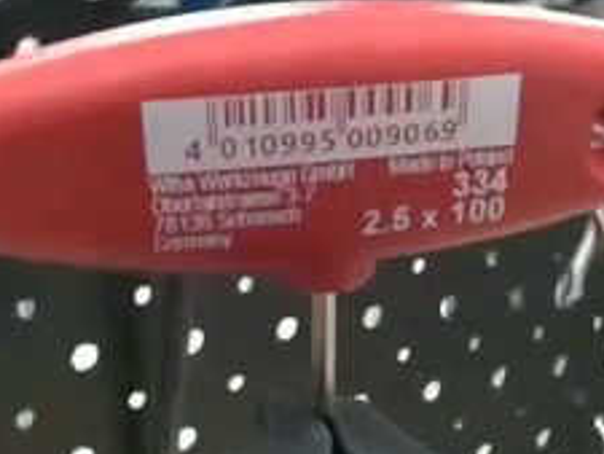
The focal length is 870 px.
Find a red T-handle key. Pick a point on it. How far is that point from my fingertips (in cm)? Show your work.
Where the fingertips would meet: at (333, 444), depth: about 11.0 cm
Red T-handle key: at (312, 151), depth: about 8.1 cm
Ahead = object depth - fingertip depth = 8.1 - 11.0 = -2.9 cm
Right of the fingertips: about -0.5 cm
Down from the fingertips: about -3.2 cm
Straight-line distance = sqrt(ahead^2 + right^2 + down^2) = sqrt((-2.9)^2 + (-0.5)^2 + (-3.2)^2) = 4.3 cm
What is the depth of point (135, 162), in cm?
8.0
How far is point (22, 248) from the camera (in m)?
0.085
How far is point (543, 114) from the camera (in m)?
0.087
